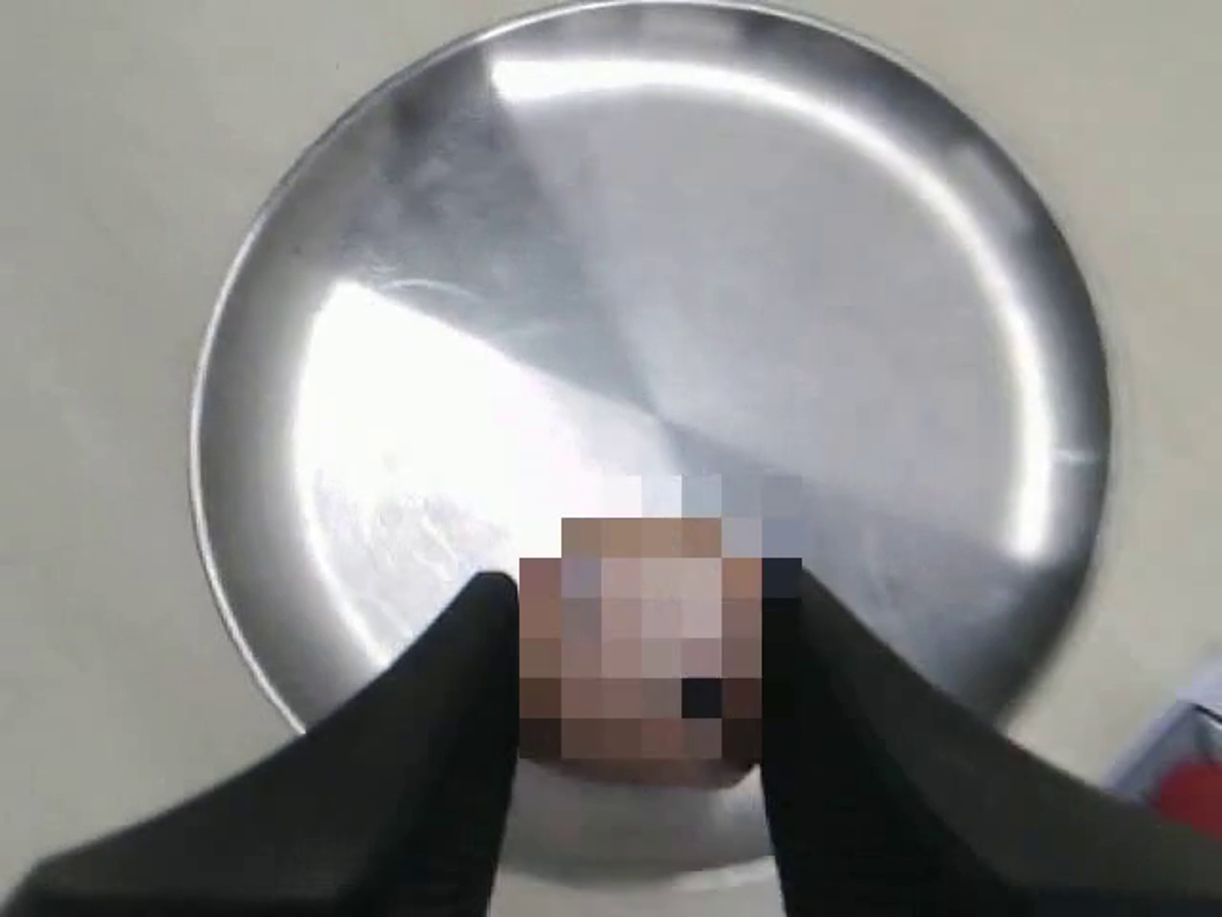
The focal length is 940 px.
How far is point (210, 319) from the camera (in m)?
0.257
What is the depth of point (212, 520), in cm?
25.1
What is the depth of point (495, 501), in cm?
27.0
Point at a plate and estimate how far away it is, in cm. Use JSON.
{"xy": [631, 258], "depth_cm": 28.9}
